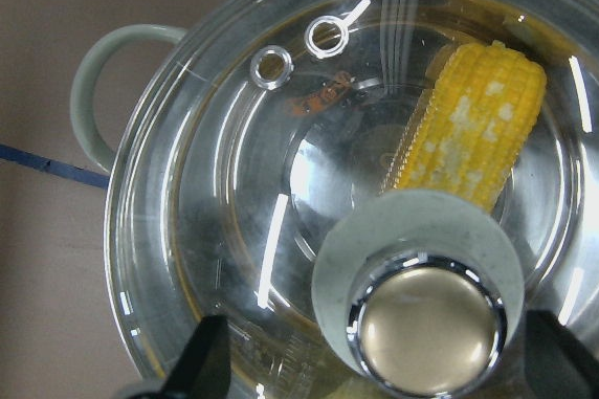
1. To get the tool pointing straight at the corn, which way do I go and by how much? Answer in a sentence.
That's 4.4 cm to the right and 4.9 cm up.
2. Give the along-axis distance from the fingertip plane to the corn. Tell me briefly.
7.2 cm along the approach axis.
